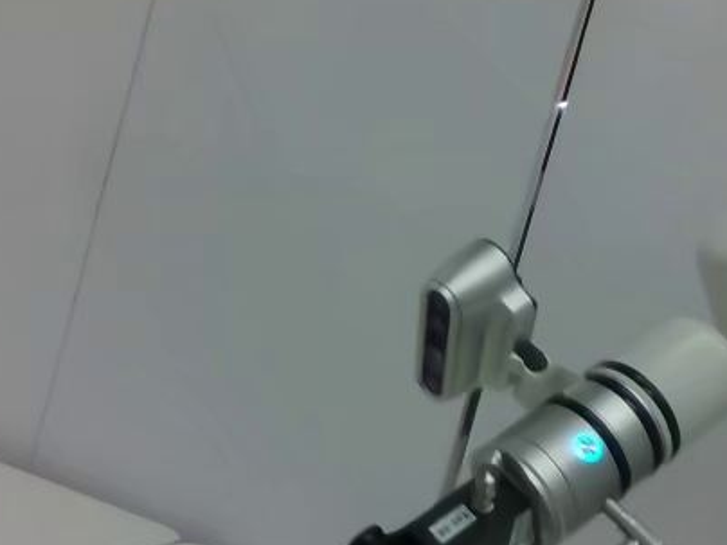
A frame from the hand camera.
The picture puts the spot at (26, 416) at a depth of 39.2in.
Measured from the camera, the farther of the spot at (9, 44) and the spot at (628, 58) is the spot at (9, 44).
In the real scene, the spot at (465, 81) and the spot at (105, 31) are separated by 13.4in, point to point.
The spot at (465, 81) sits 35.8in from the camera.
The camera sees the spot at (159, 116) at a depth of 38.8in.
The spot at (105, 31) appears at a camera distance of 39.7in.
Looking through the camera, the spot at (179, 26) is about 38.8in away.
